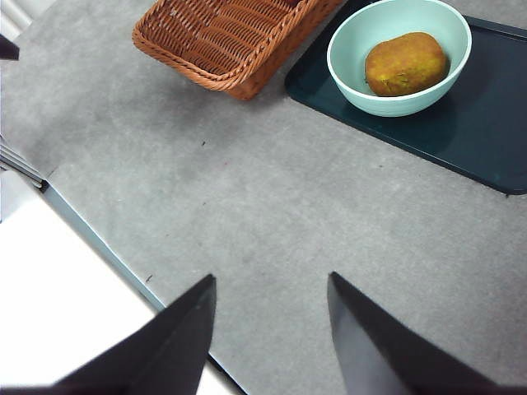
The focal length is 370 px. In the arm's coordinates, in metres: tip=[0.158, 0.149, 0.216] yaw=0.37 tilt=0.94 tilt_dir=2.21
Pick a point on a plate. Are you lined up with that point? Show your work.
Plate: pixel (486, 132)
Where the gripper would land if lowered straight down: (354, 356)
Gap right in the picture ≈ 0.133 m
Gap up in the picture ≈ 0.178 m
Picture right, in the arm's axes = (cos(yaw), sin(yaw)) = (cos(0.37), sin(0.37)) = (0.932, 0.362)
Picture up, in the arm's axes = (-sin(yaw), cos(yaw)) = (-0.362, 0.932)
Move = gap right × picture right + gap up × picture up = 0.133 × (0.932, 0.362) + 0.178 × (-0.362, 0.932) = (0.060, 0.214) m
Goal = tip + move = (0.158, 0.149) + (0.060, 0.214) = (0.218, 0.363) m
Length of the move = √(0.060² + 0.214²) = 0.222 m
Lined up (within 0.02 m)? 0.222 ≥ 0.02, so no
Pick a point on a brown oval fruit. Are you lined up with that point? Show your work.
Brown oval fruit: pixel (406, 63)
Where the gripper would land if lowered straight down: (354, 356)
Gap right in the picture ≈ 0.077 m
Gap up in the picture ≈ 0.232 m
Picture right, in the arm's axes = (cos(yaw), sin(yaw)) = (cos(0.37), sin(0.37)) = (0.932, 0.362)
Picture up, in the arm's axes = (-sin(yaw), cos(yaw)) = (-0.362, 0.932)
Move = gap right × picture right + gap up × picture up = 0.077 × (0.932, 0.362) + 0.232 × (-0.362, 0.932) = (-0.012, 0.244) m
Goal = tip + move = (0.158, 0.149) + (-0.012, 0.244) = (0.146, 0.393) m
Length of the move = √((-0.012)² + 0.244²) = 0.244 m
Lined up (within 0.02 m)? 0.244 ≥ 0.02, so no
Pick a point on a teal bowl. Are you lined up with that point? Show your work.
Teal bowl: pixel (354, 70)
Where the gripper would land if lowered straight down: (354, 356)
Gap right in the picture ≈ 0.032 m
Gap up in the picture ≈ 0.265 m
Picture right, in the arm's axes = (cos(yaw), sin(yaw)) = (cos(0.37), sin(0.37)) = (0.932, 0.362)
Picture up, in the arm's axes = (-sin(yaw), cos(yaw)) = (-0.362, 0.932)
Move = gap right × picture right + gap up × picture up = 0.032 × (0.932, 0.362) + 0.265 × (-0.362, 0.932) = (-0.066, 0.259) m
Goal = tip + move = (0.158, 0.149) + (-0.066, 0.259) = (0.092, 0.408) m
Length of the move = √((-0.066)² + 0.259²) = 0.267 m
Lined up (within 0.02 m)? 0.267 ≥ 0.02, so no
